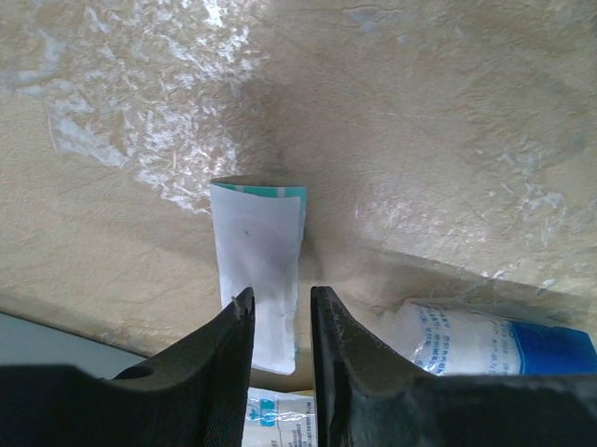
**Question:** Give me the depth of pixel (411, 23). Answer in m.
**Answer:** 0.109 metres

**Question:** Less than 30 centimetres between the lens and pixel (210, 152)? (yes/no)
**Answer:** Yes

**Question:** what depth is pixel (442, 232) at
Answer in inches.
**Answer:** 5.7 inches

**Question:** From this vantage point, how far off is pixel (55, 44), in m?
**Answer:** 0.114 metres

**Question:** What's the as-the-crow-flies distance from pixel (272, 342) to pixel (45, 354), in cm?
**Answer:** 9.0 centimetres

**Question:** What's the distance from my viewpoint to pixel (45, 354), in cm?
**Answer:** 16.0 centimetres

